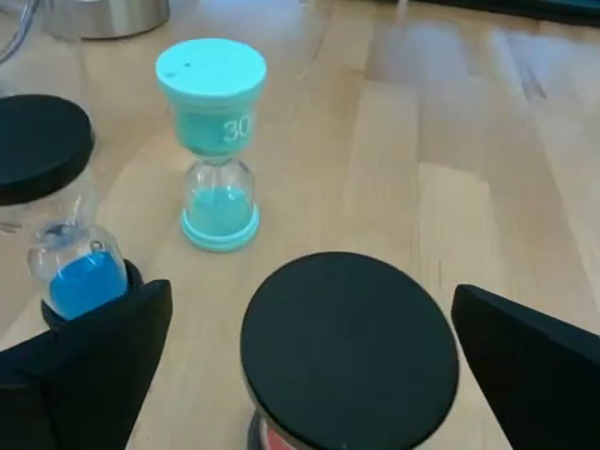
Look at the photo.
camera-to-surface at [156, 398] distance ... 6.5 inches
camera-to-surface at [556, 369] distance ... 2.9 inches
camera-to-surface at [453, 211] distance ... 10.2 inches
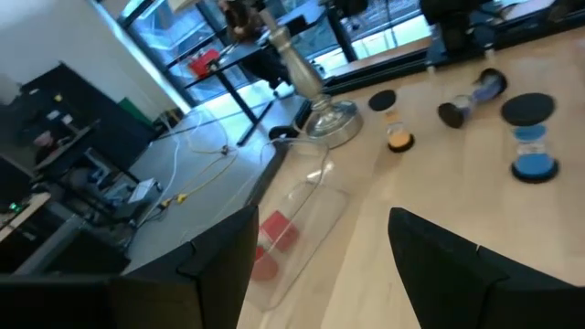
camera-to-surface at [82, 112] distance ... 119.9 inches
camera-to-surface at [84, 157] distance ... 125.9 inches
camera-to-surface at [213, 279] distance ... 2.6 inches
